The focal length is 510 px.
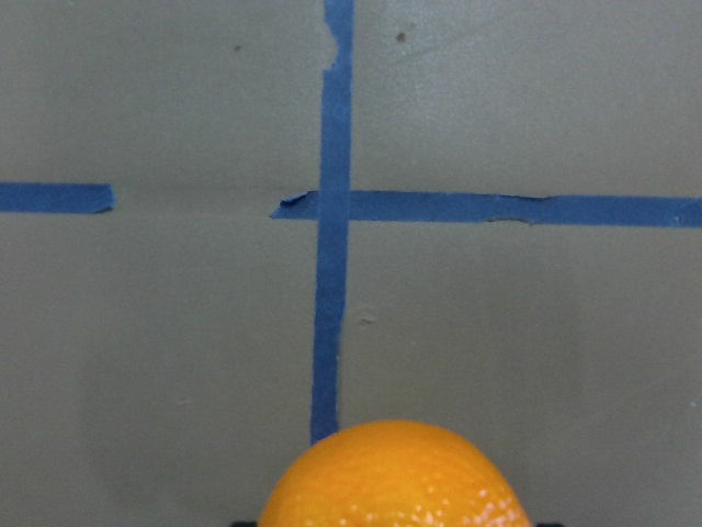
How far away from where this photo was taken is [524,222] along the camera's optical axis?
0.543 ft

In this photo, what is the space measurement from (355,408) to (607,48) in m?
0.145

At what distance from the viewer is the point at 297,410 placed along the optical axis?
0.528ft

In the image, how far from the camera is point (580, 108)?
0.168 metres

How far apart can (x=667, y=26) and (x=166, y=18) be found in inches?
6.66

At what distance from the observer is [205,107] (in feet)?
0.552

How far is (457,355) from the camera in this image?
0.532ft

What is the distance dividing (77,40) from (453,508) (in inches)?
7.20

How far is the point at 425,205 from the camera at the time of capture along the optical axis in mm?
166

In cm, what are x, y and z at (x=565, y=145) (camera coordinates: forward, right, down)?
(16.7, 7.0, -3.8)

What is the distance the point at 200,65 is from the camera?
0.555 ft

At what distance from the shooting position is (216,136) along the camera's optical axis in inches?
6.59

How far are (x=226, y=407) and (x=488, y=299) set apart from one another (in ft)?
0.297

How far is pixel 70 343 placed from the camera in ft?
0.533

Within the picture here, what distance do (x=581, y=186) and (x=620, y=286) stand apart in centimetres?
3.5

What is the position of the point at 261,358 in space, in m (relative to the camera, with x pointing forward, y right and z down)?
(0.162, -0.029, 0.031)

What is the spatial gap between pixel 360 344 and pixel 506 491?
0.059 m

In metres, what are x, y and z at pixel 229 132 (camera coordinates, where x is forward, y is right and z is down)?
(0.168, -0.040, -0.043)
